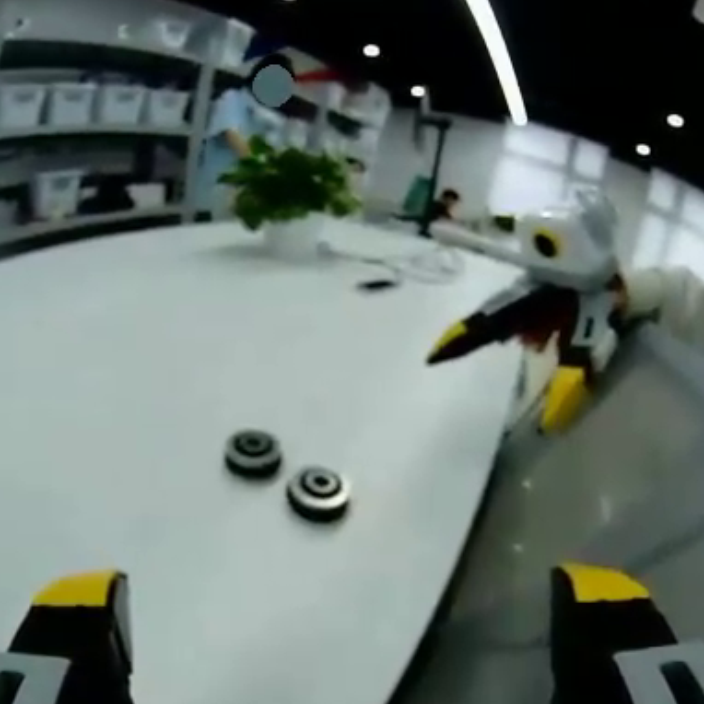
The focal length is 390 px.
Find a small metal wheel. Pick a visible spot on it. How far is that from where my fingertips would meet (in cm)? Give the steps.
Where the fingertips would meet: at (344, 576), depth ≈ 11.6 cm
Small metal wheel: at (317, 491), depth ≈ 25.4 cm
Forward = object depth - fingertip depth = 25.4 - 11.6 = 13.8 cm
Right of the fingertips ≈ -1.4 cm
Down from the fingertips ≈ 0.6 cm
Total distance = √(forward² + right² + down²) = √(13.8² + (-1.4)² + 0.6²) = 13.9 cm
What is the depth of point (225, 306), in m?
0.576
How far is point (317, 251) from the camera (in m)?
1.074
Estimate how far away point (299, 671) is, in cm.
16.2
